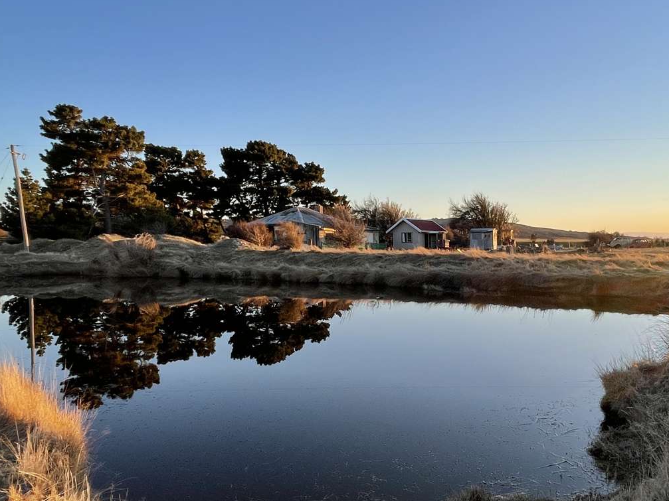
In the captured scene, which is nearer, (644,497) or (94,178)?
(644,497)

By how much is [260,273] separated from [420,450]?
25.3 m

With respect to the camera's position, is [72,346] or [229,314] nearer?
[72,346]

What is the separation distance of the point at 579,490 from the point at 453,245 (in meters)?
48.6

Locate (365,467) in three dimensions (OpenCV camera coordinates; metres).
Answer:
(0.42, 2.76, 6.53)

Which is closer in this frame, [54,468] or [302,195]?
[54,468]

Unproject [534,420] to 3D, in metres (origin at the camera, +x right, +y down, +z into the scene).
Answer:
(3.24, 2.75, 7.92)

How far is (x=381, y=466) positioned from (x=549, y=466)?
2156 millimetres

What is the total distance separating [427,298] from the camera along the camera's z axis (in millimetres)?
23733

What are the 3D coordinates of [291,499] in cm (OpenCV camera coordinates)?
(-43, 276, 581)

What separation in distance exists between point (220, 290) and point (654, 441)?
23529mm

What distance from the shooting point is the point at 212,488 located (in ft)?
20.4

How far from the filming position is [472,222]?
5844cm

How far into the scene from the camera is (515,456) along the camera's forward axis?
21.8 ft

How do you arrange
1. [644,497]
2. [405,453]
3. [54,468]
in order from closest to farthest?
[644,497], [54,468], [405,453]

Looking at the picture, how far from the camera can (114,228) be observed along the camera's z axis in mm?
47715

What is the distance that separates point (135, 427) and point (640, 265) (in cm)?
2574

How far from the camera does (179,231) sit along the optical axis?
162 ft

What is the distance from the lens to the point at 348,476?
20.7 feet

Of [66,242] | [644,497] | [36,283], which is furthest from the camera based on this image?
[66,242]

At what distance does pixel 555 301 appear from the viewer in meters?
21.7

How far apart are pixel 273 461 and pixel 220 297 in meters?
18.6

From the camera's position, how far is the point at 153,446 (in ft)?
25.1
